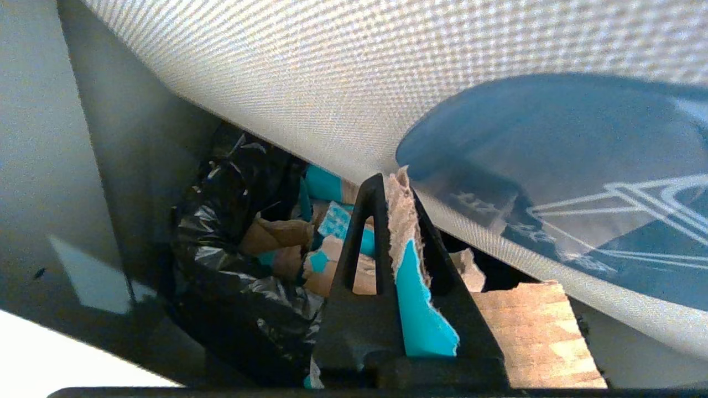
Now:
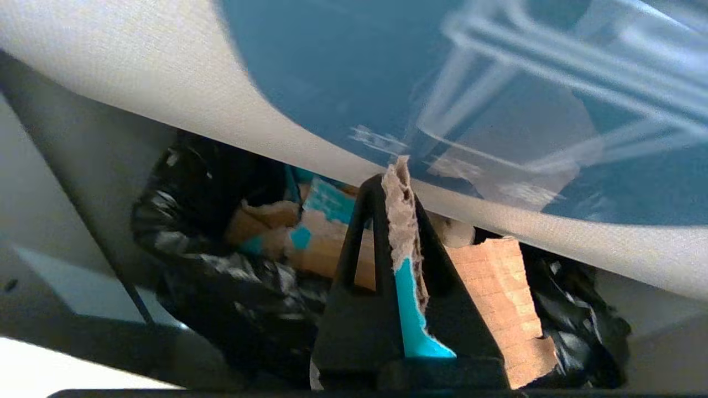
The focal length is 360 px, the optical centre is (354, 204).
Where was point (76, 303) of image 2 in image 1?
[84, 293]
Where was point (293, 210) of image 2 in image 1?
[306, 230]
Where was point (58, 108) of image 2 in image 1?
[116, 110]
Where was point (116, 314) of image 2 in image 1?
[112, 305]
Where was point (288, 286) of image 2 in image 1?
[315, 312]
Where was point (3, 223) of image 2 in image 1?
[48, 214]
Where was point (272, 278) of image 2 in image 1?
[302, 304]
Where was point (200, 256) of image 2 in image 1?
[238, 275]
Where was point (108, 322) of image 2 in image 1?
[105, 313]
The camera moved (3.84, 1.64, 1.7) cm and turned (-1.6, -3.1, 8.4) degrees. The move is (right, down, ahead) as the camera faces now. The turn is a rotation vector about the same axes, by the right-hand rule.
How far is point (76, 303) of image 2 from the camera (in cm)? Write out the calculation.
Same point in image 1: (84, 293)
Lens distortion: small
With the camera's turn undone = (84, 293) rotated by (1.6, 3.1, -8.4) degrees = (129, 315)
Disparity in x = 129 - 76 = 53 px
Pixels from centre = 129 - 354 = -225 px
Depth = (focal length × move right - pixels from centre × move ahead) / disparity = (360 × 3.84 - (-225) × 1.7) / 53 = (1382.4 - (-382.5)) / 53 = 1764.9 / 53 = 33.3 cm
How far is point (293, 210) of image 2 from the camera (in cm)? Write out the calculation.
Same point in image 1: (306, 230)
Lens distortion: small
With the camera's turn undone = (306, 230) rotated by (1.6, 3.1, -8.4) degrees = (329, 225)
Disparity in x = 329 - 293 = 36 px
Pixels from centre = 329 - 354 = -25 px
Depth = (focal length × move right - pixels from centre × move ahead) / disparity = (360 × 3.84 - (-25) × 1.7) / 36 = (1382.4 - (-42.5)) / 36 = 1424.9 / 36 = 39.6 cm
